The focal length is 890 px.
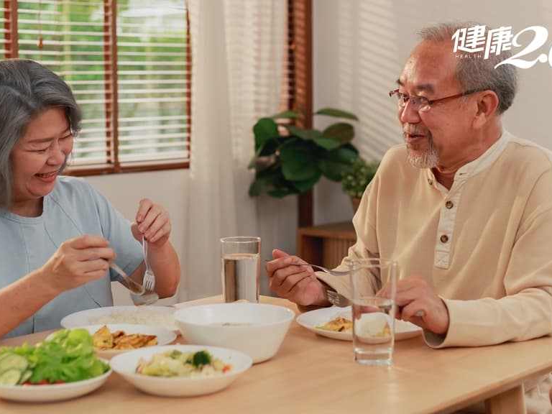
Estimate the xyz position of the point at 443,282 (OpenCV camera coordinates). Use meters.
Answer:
(0.40, 0.18, 2.13)

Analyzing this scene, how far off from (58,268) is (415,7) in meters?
2.94

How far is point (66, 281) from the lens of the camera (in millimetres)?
1651

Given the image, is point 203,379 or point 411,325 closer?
point 203,379

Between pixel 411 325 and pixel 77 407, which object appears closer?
pixel 77 407

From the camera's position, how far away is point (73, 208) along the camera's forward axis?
223cm

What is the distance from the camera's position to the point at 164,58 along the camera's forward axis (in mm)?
4213

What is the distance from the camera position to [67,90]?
2.07 m

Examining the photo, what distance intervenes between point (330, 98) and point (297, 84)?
0.67 ft

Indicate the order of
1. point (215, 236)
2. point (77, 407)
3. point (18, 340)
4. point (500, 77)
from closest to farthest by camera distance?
point (77, 407), point (18, 340), point (500, 77), point (215, 236)

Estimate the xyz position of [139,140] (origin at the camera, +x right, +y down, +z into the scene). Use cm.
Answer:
(-64, -31, 416)

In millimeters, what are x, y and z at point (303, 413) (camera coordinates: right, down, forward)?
(41, 306, 1314)

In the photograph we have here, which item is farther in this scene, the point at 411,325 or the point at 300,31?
the point at 300,31

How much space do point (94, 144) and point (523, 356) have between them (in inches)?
107

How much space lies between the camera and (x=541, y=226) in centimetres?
194

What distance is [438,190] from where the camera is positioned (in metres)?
2.19

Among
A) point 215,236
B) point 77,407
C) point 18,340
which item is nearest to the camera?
point 77,407

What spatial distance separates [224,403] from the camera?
136cm

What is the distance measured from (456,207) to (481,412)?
21.2 inches

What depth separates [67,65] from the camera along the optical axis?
12.6ft

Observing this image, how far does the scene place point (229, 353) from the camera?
150 cm

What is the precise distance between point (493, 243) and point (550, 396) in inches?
23.2

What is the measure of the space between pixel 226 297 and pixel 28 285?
1.37 feet
